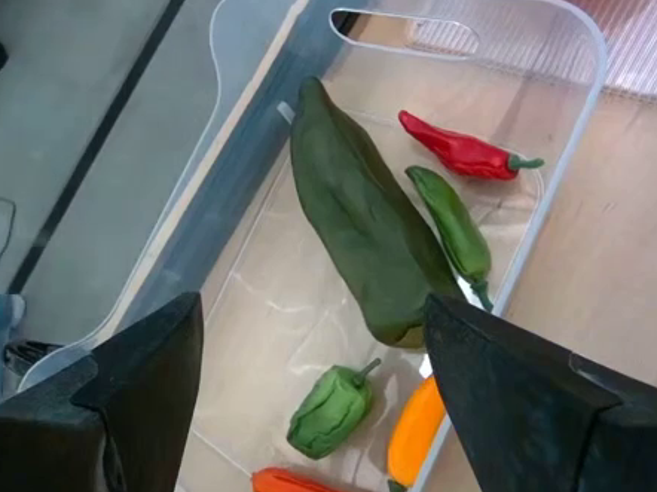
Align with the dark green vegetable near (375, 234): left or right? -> right
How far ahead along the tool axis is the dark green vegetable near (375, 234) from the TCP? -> 7.4 cm
